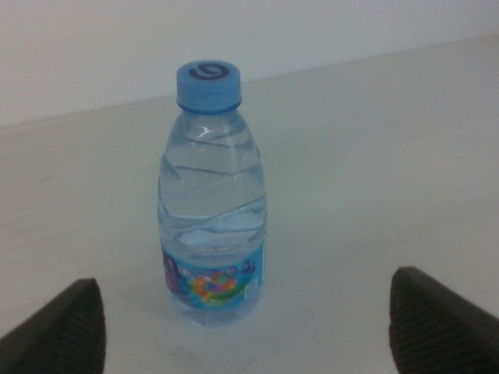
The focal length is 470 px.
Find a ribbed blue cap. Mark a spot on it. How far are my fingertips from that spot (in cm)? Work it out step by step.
Where the fingertips would meet: at (251, 309), depth ≈ 11.9 cm
Ribbed blue cap: at (208, 78), depth ≈ 22.7 cm
Ahead = object depth - fingertip depth = 22.7 - 11.9 = 10.8 cm
Right of the fingertips ≈ -1.7 cm
Down from the fingertips ≈ -8.3 cm
Total distance = √(ahead² + right² + down²) = √(10.8² + (-1.7)² + (-8.3)²) = 13.7 cm
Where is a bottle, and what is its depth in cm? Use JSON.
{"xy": [212, 198], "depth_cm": 24.8}
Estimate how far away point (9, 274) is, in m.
0.352
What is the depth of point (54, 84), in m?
0.534
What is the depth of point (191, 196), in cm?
24.8
